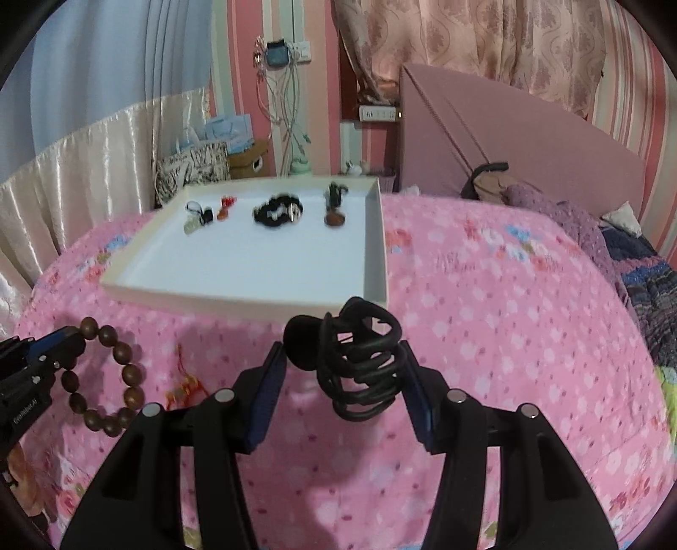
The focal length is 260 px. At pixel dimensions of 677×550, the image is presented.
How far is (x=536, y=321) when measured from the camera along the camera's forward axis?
19.8 centimetres

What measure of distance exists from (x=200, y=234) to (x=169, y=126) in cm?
69.0

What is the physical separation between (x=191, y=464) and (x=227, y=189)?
1.257 ft

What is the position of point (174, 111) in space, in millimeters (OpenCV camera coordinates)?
(-598, -603, 657)

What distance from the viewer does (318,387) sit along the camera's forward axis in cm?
17.7

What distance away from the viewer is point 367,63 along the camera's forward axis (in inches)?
28.67

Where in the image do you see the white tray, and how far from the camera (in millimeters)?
(254, 301), 197 millimeters

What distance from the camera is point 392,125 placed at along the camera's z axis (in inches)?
36.76

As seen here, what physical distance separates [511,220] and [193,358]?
45.5 cm

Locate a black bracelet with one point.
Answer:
[278,214]

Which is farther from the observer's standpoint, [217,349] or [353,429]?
[217,349]

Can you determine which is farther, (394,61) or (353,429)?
(394,61)

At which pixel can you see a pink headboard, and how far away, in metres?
[508, 136], 0.805 metres

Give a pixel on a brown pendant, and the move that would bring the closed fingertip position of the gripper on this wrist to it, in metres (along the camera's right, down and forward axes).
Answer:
(335,218), offset (-0.006, -0.110, 0.192)

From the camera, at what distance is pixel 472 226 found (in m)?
0.308

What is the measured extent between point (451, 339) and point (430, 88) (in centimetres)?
96.5

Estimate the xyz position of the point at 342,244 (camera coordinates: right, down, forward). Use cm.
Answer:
(0.3, -3.7, 29.7)

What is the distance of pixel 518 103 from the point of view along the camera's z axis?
2.386 ft

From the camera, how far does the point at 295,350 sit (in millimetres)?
113

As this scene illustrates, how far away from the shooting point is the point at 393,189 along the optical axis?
3.312ft

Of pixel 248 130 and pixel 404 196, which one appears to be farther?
pixel 248 130
